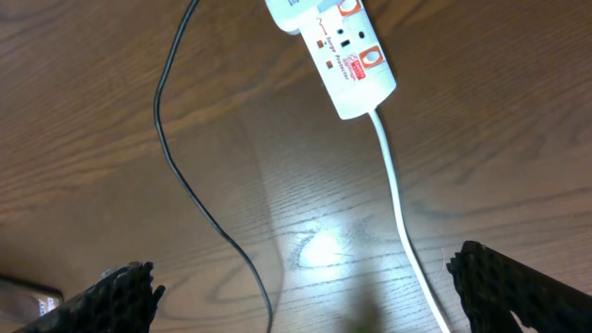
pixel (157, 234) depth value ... 43.0 centimeters
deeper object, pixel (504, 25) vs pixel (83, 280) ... pixel (83, 280)
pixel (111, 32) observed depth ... 36.9 centimeters
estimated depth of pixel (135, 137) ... 39.8 centimeters
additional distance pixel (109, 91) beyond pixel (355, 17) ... 9.0 centimeters
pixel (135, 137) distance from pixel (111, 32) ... 13.1 centimeters
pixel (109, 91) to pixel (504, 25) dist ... 45.6 centimeters
